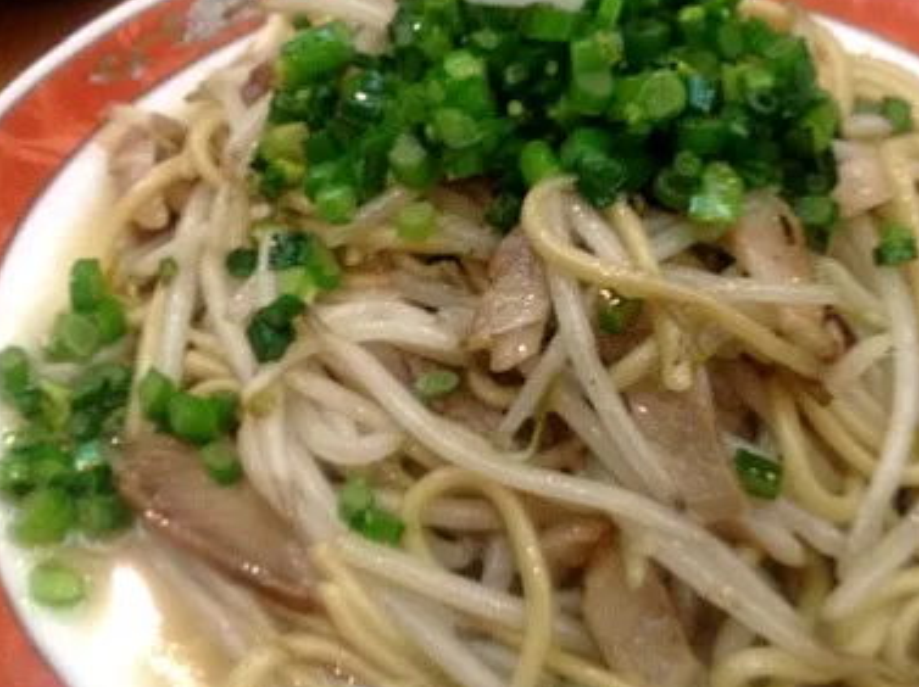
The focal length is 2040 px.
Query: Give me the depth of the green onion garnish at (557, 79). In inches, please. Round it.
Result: Approximately 13 inches
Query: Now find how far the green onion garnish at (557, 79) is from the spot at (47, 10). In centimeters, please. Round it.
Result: Approximately 16 centimeters
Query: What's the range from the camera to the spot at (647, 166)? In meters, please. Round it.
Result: Approximately 0.33 meters
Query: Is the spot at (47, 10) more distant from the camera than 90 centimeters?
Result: No
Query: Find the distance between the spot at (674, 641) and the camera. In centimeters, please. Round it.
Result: Approximately 32 centimeters
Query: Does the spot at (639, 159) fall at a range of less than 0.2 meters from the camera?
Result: No
